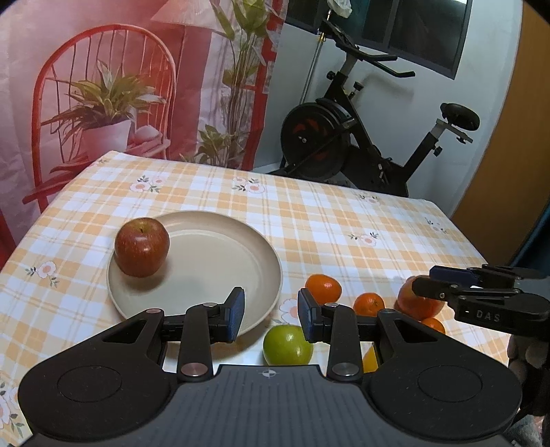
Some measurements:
Behind point [87, 99], at a greater camera distance, sits point [187, 94], by 26 cm.
The estimated depth of point [452, 285] from the camera is 18 cm.
Along the camera's viewing axis, point [366, 23] is 126 cm out.
Point [400, 301] has a depth from the camera of 29 cm.
Point [111, 240] has a depth from the camera of 30 cm.
From point [111, 240] to point [187, 94] it is 56 cm.
